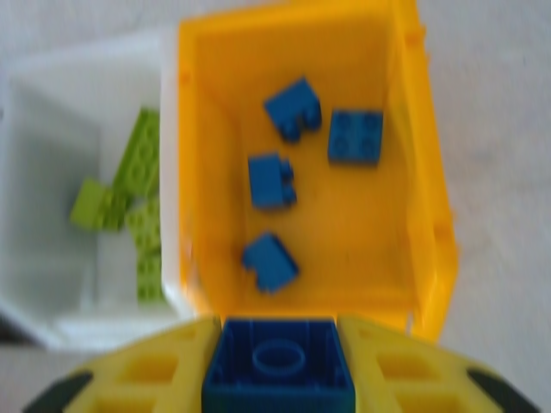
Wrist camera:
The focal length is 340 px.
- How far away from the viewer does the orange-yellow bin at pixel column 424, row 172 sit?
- 14.3 cm
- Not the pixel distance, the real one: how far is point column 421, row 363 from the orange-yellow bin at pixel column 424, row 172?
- 9.5 cm
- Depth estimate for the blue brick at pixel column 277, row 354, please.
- 8.2 cm
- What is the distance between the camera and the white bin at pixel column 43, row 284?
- 21.0 cm
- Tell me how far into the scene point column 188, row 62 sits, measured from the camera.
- 17.5 cm
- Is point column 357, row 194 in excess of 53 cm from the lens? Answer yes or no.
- no
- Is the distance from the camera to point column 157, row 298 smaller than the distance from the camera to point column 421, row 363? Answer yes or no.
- no
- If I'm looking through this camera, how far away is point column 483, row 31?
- 22.1 cm
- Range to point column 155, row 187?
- 24.7 cm
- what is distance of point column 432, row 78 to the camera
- 22.4 cm
